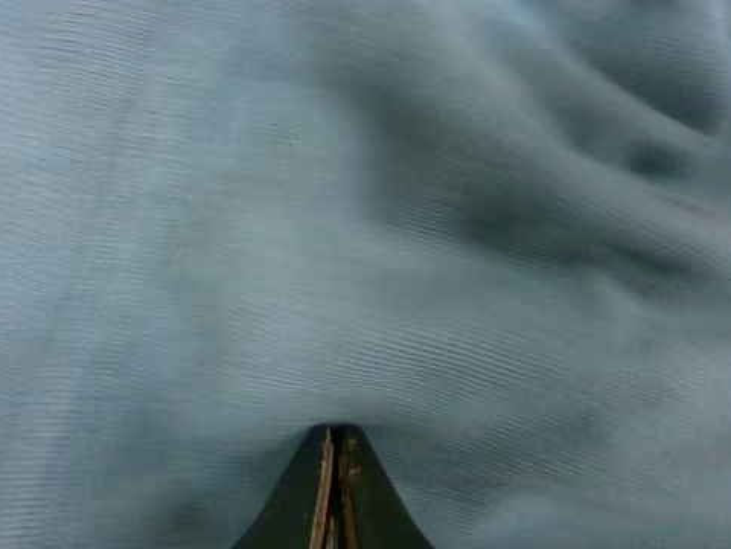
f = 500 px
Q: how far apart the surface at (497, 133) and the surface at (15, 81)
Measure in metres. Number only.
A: 0.096
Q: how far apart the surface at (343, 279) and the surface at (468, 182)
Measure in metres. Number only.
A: 0.034
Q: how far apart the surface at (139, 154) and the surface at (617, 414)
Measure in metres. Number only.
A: 0.114
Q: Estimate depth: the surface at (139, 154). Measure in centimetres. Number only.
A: 9.5
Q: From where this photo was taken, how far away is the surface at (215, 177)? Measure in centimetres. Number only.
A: 9.9
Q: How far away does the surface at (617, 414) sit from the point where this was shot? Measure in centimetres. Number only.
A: 11.0
